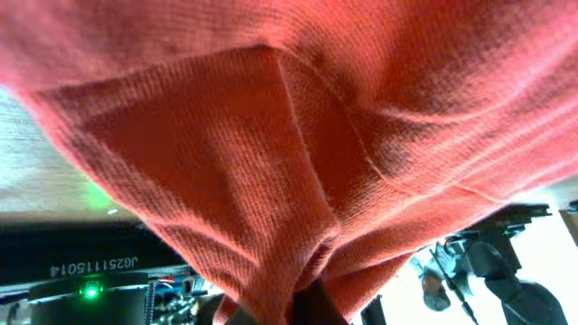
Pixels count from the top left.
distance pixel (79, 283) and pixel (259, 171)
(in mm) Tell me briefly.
The segment joining pixel (79, 283) and pixel (259, 171) has a length of 160 mm.

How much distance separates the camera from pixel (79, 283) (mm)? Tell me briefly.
The estimated depth of pixel (79, 283) from the camera is 171 mm.

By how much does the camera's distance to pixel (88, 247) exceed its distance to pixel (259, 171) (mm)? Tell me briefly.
Pixel (88, 247) is farther from the camera than pixel (259, 171) by 97 mm.

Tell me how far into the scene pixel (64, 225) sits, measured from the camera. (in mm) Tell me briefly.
The range from the camera to pixel (64, 225) is 172 mm.

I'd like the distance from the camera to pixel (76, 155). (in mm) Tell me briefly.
Pixel (76, 155) has a depth from the camera of 71 mm.

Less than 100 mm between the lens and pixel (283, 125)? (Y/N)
Y

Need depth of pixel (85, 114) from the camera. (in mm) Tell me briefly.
The z-distance from the camera to pixel (85, 114) is 69 mm.

